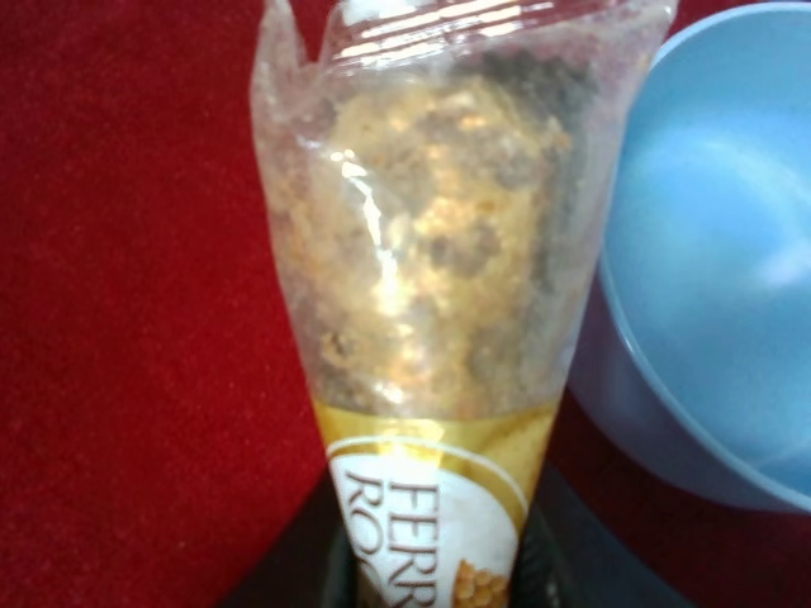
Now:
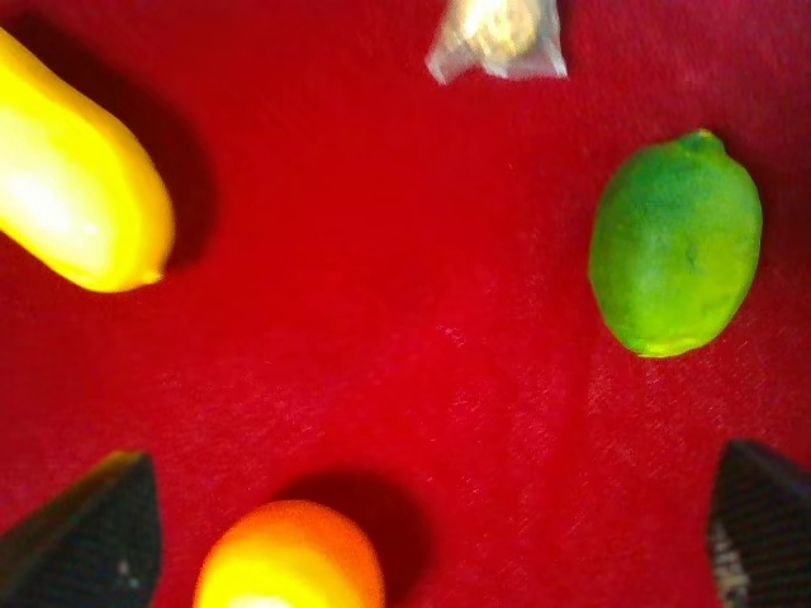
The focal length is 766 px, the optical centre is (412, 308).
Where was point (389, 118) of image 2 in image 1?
out of view
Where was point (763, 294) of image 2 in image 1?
out of view
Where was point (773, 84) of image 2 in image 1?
out of view
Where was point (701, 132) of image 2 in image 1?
out of view
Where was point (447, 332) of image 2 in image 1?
out of view
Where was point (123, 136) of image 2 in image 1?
out of view
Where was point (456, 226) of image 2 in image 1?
out of view
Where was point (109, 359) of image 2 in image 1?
out of view
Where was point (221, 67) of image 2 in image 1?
out of view
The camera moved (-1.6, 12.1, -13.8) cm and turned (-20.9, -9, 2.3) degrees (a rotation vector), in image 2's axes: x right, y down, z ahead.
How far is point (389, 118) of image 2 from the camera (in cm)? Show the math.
Same point in image 1: out of view, so can't triangulate
Depth ≈ 32.9 cm
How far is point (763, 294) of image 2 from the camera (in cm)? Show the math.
Same point in image 1: out of view, so can't triangulate
Depth ≈ 34.2 cm
